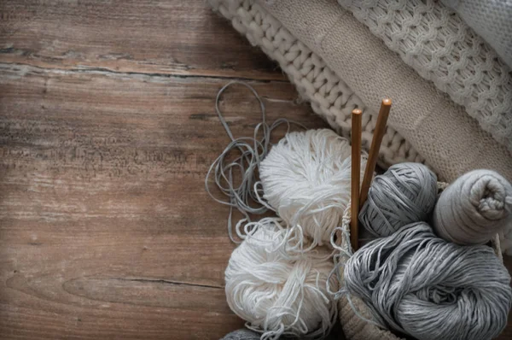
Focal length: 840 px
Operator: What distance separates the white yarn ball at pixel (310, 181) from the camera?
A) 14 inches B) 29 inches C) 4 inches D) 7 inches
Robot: B) 29 inches
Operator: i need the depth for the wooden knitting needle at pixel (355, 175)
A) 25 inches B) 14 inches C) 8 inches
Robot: A) 25 inches
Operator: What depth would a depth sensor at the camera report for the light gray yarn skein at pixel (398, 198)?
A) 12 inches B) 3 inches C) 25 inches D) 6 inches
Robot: C) 25 inches
